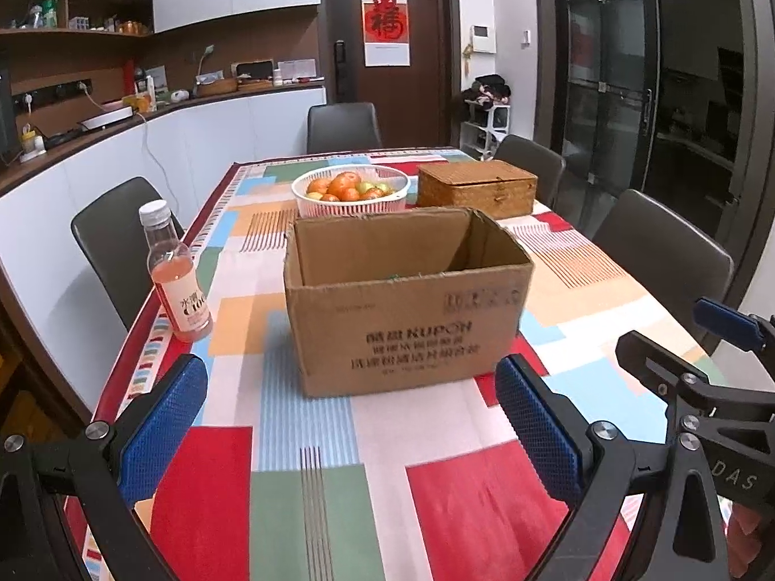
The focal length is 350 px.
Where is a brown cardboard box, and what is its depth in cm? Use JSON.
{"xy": [416, 297], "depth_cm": 29.7}
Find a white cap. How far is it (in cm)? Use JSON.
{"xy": [153, 212], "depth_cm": 36.3}
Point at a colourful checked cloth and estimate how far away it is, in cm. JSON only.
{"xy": [397, 501], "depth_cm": 25.5}
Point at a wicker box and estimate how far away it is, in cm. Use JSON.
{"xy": [495, 187], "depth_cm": 68.5}
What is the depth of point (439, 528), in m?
0.226
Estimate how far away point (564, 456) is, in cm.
6.3
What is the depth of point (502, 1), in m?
1.771
